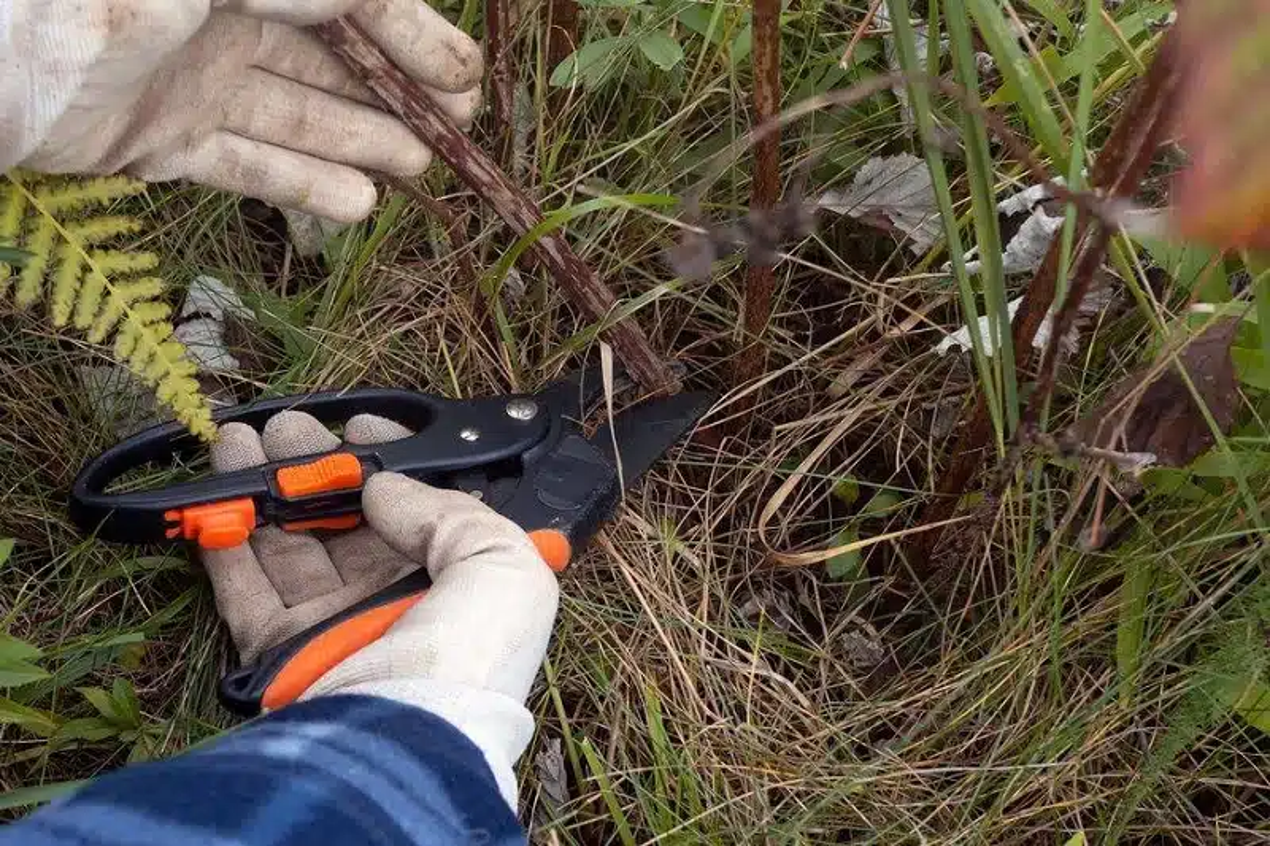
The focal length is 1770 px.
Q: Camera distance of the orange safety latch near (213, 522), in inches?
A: Roughly 22.8in.
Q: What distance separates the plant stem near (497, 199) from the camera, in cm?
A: Estimated at 58.1cm.
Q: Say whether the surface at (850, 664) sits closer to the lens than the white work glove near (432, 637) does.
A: Nope
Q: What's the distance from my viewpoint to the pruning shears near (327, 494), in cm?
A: Roughly 59.4cm.
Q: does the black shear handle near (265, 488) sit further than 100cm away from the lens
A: Nope
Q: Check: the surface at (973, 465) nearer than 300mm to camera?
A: Nope
